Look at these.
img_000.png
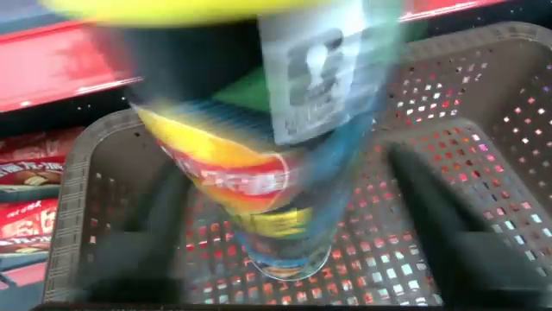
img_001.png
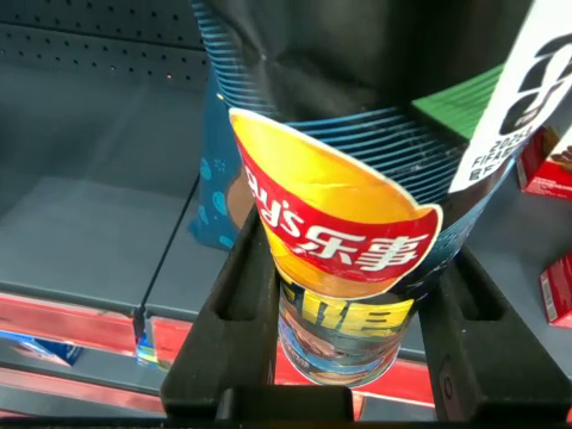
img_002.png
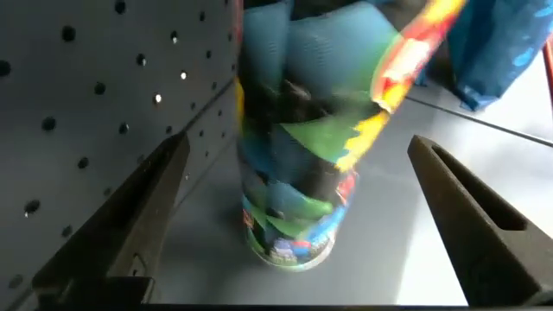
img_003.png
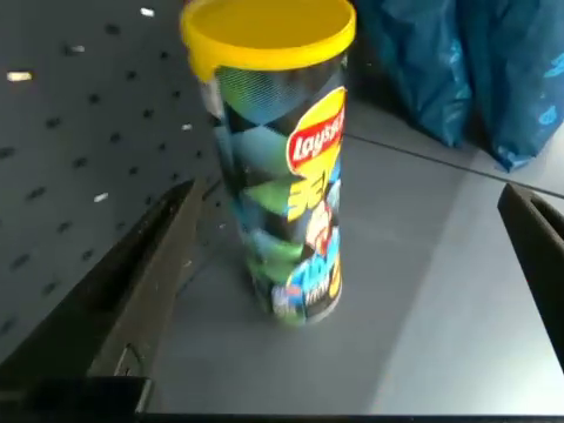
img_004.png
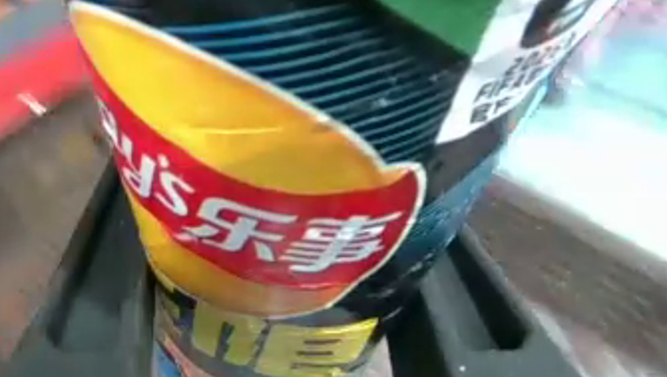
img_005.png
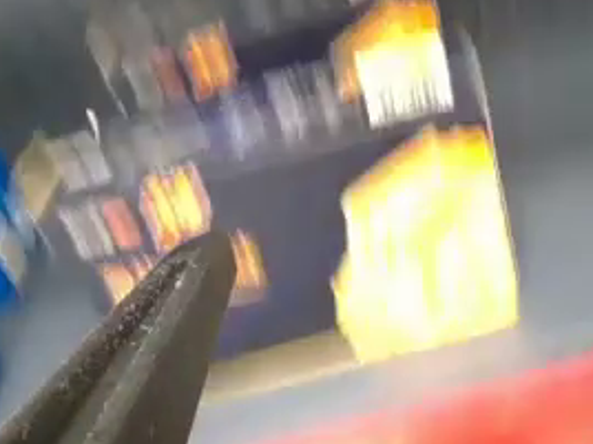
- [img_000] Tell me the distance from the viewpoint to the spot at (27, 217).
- ~43.6cm
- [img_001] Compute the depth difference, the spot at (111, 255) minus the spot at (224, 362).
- ~27.3cm
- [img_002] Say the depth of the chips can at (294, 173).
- ~10.2cm
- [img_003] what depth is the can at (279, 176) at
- ~17.9cm
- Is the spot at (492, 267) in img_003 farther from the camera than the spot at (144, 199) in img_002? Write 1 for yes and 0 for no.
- 1
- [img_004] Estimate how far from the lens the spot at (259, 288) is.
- ~7.6cm
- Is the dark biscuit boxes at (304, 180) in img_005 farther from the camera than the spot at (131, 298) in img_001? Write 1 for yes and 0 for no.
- 0
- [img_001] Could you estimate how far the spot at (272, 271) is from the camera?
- ~9.8cm
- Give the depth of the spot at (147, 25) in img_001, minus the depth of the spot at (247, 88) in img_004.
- 37.3cm
